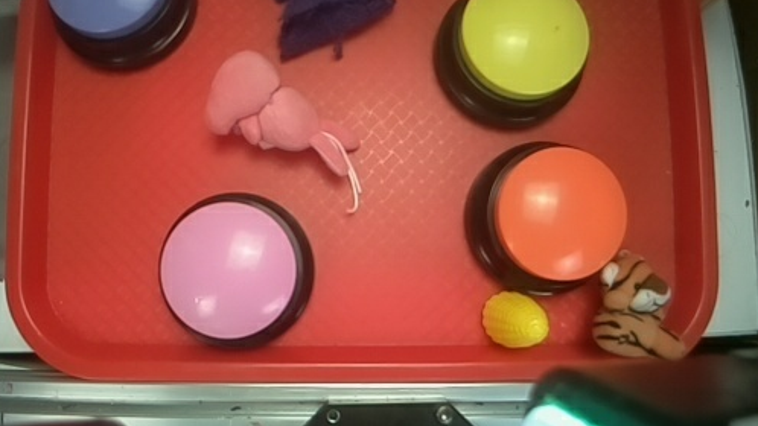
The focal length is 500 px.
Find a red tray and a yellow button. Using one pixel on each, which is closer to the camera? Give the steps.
Red tray: pixel (114, 151), depth ≈ 28.5 cm
Yellow button: pixel (524, 25), depth ≈ 25.4 cm
Depths: 25.4 < 28.5
Closer to the camera: yellow button
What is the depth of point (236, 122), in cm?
26.3
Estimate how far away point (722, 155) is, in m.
0.30
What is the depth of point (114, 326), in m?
0.28
